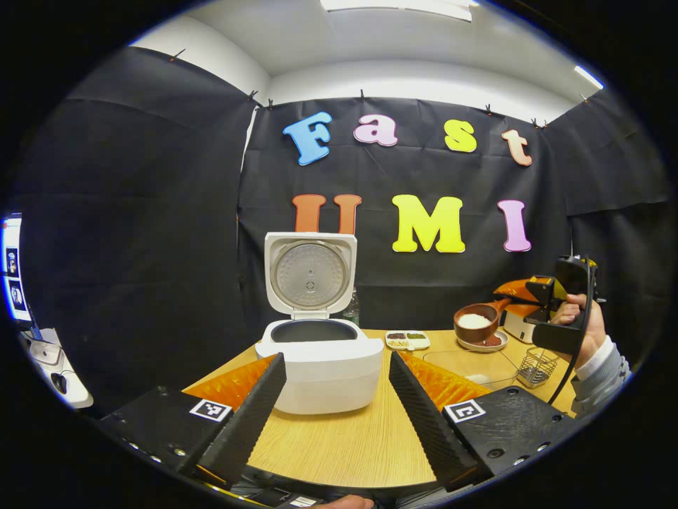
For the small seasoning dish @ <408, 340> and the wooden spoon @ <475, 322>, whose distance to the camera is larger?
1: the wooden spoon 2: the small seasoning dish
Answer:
2
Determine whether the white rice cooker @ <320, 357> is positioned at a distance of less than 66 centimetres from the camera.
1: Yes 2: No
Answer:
1
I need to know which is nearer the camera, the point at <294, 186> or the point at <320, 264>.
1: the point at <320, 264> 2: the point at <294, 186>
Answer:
1
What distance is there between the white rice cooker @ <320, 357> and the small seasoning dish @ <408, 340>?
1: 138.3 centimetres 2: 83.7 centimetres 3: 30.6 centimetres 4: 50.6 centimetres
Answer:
4
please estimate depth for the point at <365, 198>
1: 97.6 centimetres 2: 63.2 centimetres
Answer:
1
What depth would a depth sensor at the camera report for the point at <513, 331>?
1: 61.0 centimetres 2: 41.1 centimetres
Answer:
1
